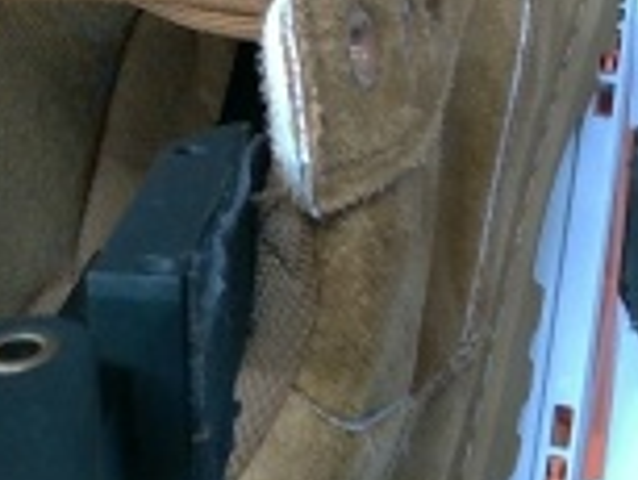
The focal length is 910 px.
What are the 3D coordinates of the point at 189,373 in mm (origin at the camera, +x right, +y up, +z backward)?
(-10, -10, -72)

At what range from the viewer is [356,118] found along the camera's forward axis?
0.309ft

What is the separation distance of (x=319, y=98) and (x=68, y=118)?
0.109 m

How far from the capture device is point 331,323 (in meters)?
0.086

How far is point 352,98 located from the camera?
95 mm

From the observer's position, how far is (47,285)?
0.181 meters

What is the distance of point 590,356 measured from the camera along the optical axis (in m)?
0.222

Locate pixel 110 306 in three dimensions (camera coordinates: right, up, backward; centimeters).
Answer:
(-1.6, -0.5, -7.1)

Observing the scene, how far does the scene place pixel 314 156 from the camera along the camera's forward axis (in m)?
0.080

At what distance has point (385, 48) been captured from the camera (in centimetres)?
10.1

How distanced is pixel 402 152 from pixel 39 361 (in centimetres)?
4.8

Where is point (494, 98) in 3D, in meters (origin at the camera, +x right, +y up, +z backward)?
(0.032, 0.026, -0.163)

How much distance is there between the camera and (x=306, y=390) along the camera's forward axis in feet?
0.290

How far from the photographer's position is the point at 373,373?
101 millimetres

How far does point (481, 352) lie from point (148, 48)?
9.6 cm

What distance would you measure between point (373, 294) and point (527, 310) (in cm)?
11.6

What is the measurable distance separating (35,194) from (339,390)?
10.0 cm

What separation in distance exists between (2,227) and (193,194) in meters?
0.093
